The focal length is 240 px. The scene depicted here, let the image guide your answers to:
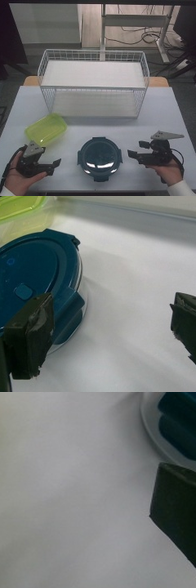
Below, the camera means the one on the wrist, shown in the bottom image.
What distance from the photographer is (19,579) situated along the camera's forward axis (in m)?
0.14

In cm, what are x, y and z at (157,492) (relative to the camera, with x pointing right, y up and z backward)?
(2.4, -0.1, -11.0)

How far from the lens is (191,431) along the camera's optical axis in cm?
14.8

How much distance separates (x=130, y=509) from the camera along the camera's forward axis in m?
0.18

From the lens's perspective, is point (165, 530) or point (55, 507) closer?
point (165, 530)

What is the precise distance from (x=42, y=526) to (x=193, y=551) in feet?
0.30

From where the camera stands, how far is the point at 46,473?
0.565ft

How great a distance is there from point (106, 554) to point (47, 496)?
5.4cm

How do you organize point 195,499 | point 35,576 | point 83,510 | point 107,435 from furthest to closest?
point 107,435
point 83,510
point 35,576
point 195,499

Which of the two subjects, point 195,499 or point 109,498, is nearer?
point 195,499

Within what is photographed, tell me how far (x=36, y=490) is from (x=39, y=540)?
35 millimetres

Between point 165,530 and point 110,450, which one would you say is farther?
point 110,450

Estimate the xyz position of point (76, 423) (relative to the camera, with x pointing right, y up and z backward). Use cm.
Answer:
(-1.8, 5.5, -20.1)

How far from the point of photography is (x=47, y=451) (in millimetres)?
181

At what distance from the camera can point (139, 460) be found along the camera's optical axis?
0.663ft

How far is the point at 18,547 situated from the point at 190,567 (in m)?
0.11

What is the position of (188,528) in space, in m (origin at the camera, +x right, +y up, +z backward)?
(0.031, -0.013, -0.094)

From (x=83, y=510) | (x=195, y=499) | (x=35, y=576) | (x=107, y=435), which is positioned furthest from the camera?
(x=107, y=435)

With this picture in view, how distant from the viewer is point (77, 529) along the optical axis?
0.16 m

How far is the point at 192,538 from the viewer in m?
0.09

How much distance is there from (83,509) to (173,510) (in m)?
0.08

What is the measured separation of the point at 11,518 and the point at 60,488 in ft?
0.13

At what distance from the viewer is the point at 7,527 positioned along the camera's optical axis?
147 mm
